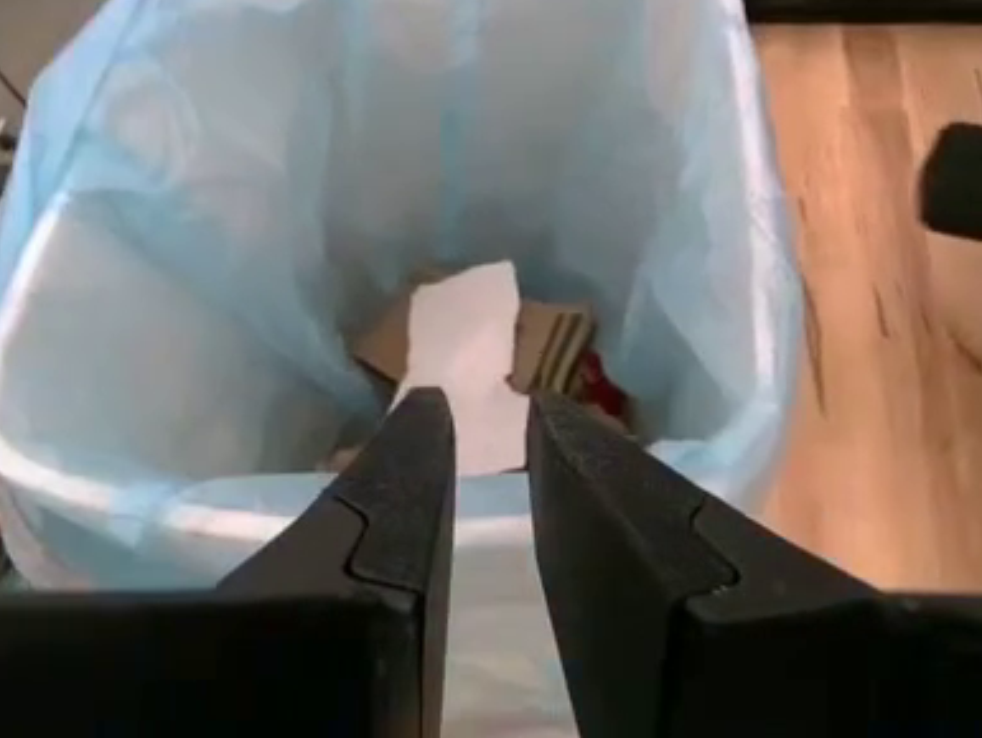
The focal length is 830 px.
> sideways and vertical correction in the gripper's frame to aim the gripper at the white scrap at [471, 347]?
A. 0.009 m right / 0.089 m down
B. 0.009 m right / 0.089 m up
A. 0.009 m right / 0.089 m down
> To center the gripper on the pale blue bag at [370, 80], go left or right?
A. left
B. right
A. left
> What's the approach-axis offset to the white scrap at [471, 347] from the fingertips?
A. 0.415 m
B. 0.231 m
B. 0.231 m
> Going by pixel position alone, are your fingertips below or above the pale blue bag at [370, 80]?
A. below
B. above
A. below
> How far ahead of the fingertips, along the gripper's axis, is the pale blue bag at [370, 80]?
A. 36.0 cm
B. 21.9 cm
B. 21.9 cm
